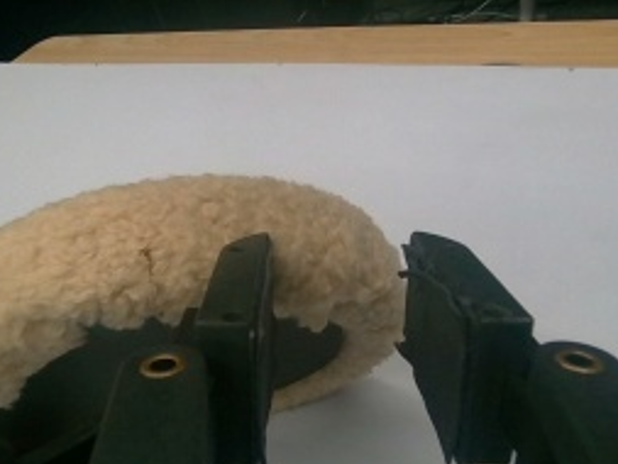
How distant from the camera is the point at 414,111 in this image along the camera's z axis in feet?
1.096

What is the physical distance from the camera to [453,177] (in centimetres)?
28.2

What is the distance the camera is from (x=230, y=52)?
480 millimetres

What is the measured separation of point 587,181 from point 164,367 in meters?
0.249

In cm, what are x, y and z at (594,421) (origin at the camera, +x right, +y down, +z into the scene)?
(3.1, 2.0, 5.7)

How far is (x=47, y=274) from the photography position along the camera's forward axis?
98mm

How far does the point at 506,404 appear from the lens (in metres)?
0.073

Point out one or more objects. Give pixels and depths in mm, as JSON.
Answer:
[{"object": "cover", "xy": [145, 269], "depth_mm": 99}]

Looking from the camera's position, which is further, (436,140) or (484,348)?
(436,140)

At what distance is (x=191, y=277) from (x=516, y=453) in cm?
6.2

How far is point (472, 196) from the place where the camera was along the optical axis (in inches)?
10.61

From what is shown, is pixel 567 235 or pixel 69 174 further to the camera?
pixel 69 174

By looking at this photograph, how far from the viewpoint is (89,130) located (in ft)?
1.333

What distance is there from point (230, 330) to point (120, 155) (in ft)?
1.078

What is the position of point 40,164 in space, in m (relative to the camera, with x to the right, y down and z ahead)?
(-0.197, -0.049, 0.383)

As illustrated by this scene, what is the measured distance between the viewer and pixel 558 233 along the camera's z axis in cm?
24.1

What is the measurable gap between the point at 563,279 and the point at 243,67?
0.992 ft

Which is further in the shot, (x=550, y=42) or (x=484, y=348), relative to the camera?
(x=550, y=42)
